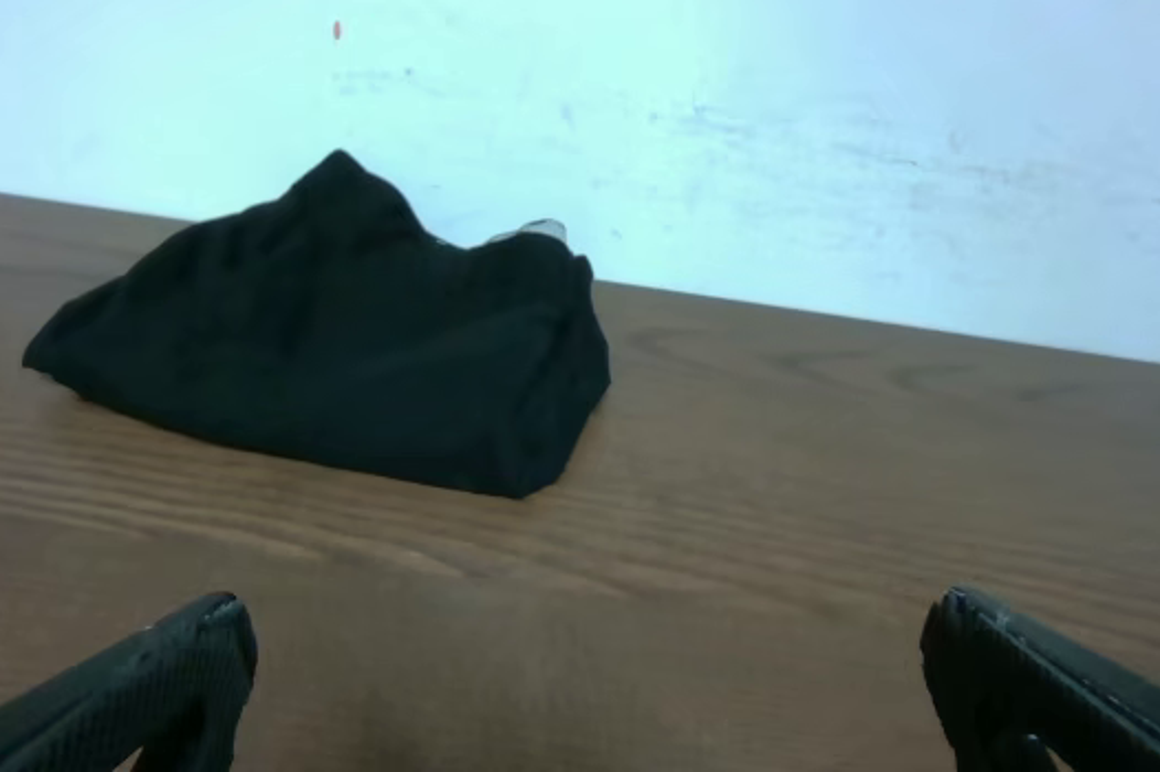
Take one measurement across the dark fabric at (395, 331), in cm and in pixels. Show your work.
Actual size ~ 28.1 cm
Opposite edges: (145, 258), (602, 392)
Apparent size = sqrt((602 - 145)**2 + (392 - 258)**2) = 476 px
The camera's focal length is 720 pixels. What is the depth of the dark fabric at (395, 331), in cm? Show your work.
Distance = focal length * actual size / apparent size = 720 * 28.1 / 476 = 42.5 cm
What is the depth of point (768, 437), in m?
0.454
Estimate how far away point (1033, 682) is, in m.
0.075
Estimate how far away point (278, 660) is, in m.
0.270
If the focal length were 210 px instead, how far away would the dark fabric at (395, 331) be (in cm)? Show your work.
Distance = focal length * actual size / apparent size = 210 * 28.1 / 476 = 12.4 cm
